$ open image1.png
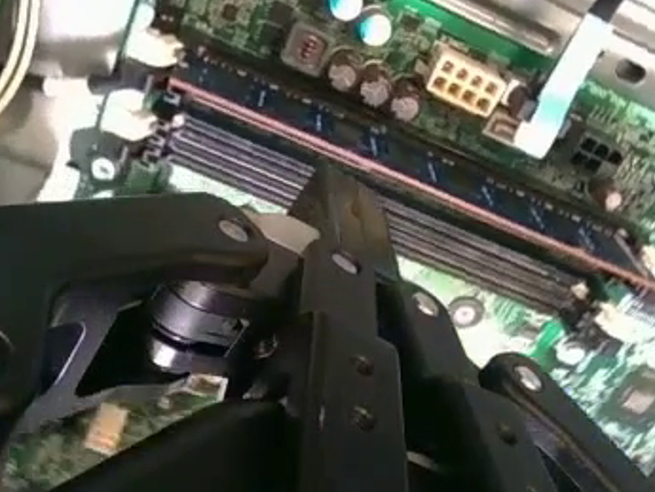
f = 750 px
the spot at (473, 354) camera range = 0.246 m.
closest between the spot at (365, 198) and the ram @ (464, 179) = The spot at (365, 198).
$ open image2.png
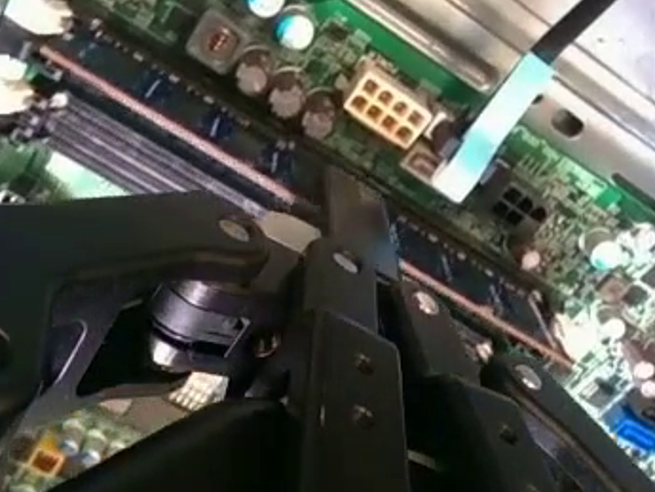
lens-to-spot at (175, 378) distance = 0.106 m.
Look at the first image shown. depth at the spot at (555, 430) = 0.106 m.
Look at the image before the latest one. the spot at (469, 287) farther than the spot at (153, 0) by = 0.046 m.
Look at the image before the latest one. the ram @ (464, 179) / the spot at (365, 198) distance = 0.052 m.
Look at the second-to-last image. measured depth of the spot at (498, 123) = 0.200 m.
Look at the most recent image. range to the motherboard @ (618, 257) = 0.195 m.
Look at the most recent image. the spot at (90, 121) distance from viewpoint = 0.177 m.
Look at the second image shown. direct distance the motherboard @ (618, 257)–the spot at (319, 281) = 0.111 m.
